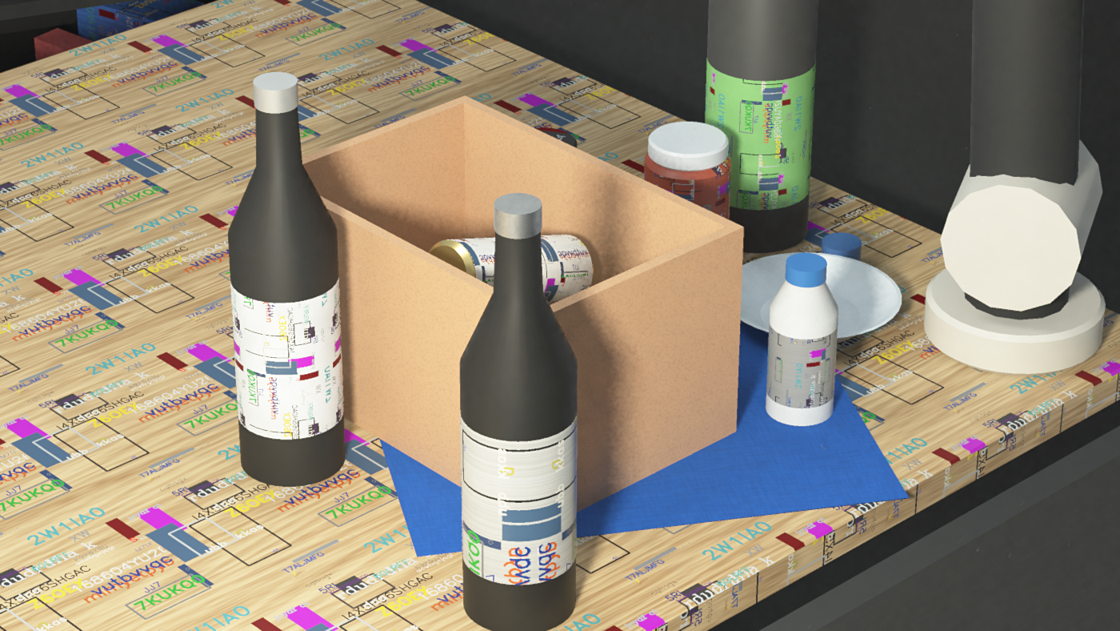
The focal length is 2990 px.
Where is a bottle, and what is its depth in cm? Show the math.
Pixel: (518, 441)
Endpoints: (460, 411), (577, 411)
Size in the image = 577 - 460 = 117 px
Actual size ≈ 7.5 cm
Depth = focal length * actual size / size in the image = 2990 * 7.5 / 117 = 191.7 cm
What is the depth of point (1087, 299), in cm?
231.8
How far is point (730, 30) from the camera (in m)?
2.371
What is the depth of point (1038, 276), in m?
2.247
